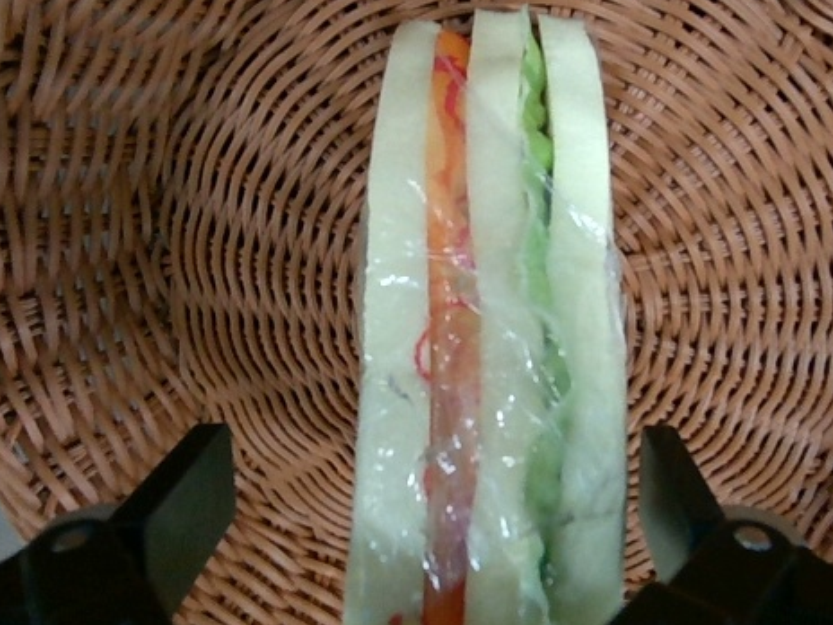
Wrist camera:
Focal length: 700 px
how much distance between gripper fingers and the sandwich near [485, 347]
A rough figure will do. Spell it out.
forty-five millimetres
